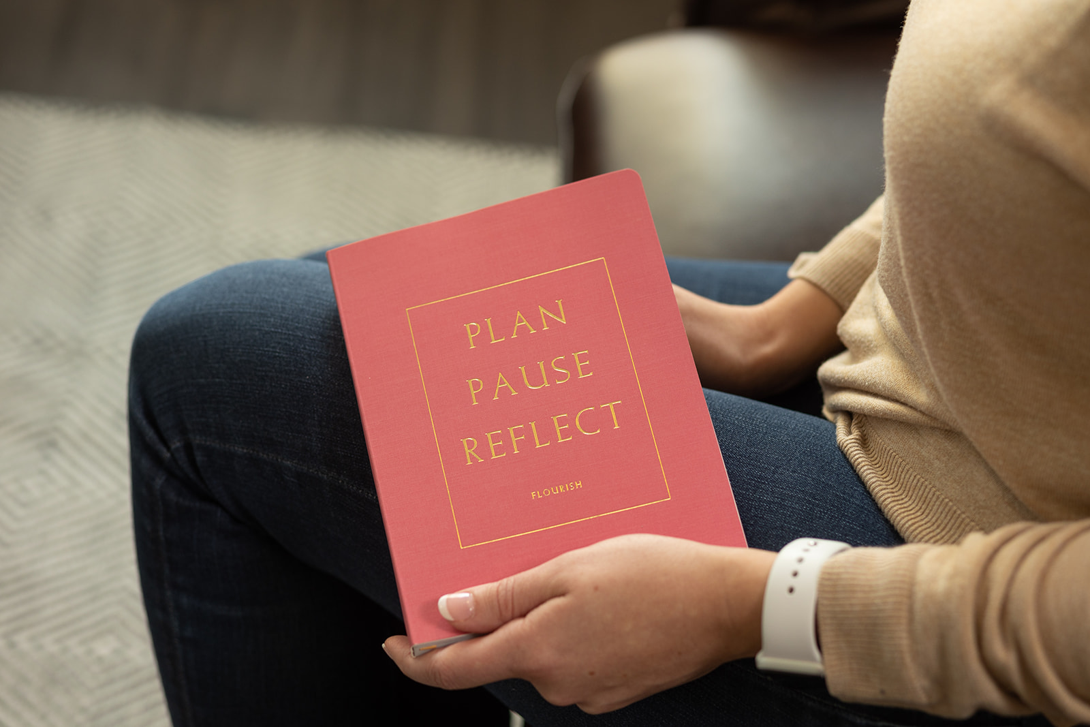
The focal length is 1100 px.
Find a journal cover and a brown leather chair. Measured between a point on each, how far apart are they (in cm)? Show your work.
Journal cover: at (524, 389), depth ≈ 55.7 cm
Brown leather chair: at (738, 133), depth ≈ 87.8 cm
Gap across the image ≈ 25.8 cm
Depth gap = 87.8 − 55.7 = 32.1 cm
Total distance = √(gap across the image² + depth gap²) = √(25.8² + 32.1²) = 41.2 cm
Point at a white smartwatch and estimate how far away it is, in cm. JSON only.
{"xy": [795, 607], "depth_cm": 50.1}
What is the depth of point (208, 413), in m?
0.646
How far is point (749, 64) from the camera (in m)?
0.917
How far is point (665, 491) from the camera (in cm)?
55.0
